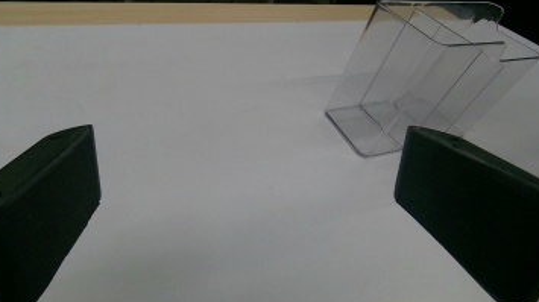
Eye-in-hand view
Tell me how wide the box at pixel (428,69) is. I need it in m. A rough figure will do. 0.16 metres
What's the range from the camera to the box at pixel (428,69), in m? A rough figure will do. 0.21 metres
